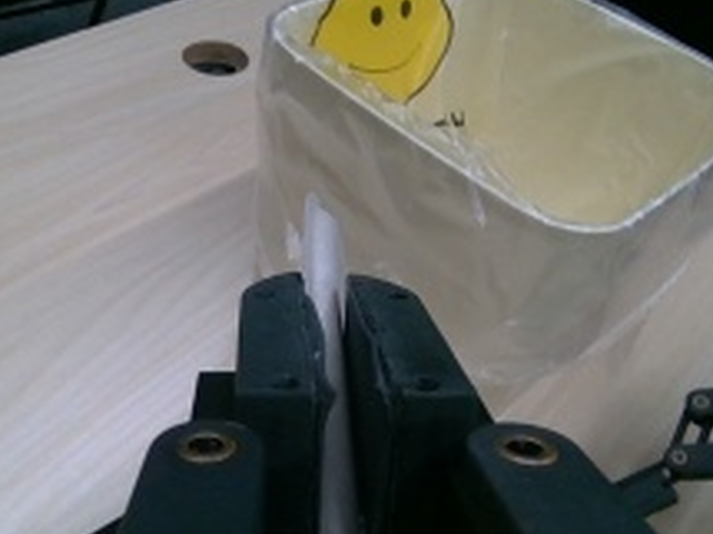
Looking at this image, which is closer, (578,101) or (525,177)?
(578,101)

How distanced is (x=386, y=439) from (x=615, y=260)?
18.5cm

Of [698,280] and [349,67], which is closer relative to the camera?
[349,67]

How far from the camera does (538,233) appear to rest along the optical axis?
23.1 centimetres

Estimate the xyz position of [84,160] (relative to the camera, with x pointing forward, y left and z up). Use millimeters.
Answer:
(425, 166, 65)

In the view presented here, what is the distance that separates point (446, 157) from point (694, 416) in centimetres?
13.6

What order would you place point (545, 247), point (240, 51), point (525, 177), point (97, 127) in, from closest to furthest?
1. point (545, 247)
2. point (525, 177)
3. point (97, 127)
4. point (240, 51)

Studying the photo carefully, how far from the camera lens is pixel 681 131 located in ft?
1.12

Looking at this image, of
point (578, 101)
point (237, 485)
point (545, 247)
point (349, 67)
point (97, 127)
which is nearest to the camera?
point (237, 485)

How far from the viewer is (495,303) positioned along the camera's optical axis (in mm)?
254

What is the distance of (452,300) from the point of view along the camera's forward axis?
10.42 inches

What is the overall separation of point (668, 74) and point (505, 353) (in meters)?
0.16

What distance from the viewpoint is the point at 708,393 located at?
27.9 centimetres

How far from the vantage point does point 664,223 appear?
0.26 metres

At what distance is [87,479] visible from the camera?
0.28 meters

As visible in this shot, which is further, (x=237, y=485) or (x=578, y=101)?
(x=578, y=101)

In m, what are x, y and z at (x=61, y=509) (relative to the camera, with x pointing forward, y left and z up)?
(0.274, 0.119, -0.098)

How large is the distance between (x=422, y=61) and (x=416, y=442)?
0.992 feet

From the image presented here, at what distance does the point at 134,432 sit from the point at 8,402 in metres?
0.06

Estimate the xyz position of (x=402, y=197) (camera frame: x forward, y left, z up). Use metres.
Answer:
(0.256, -0.015, 0.024)

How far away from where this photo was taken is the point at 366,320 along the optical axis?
0.10 meters

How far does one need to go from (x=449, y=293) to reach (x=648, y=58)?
161 mm

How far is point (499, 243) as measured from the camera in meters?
0.24
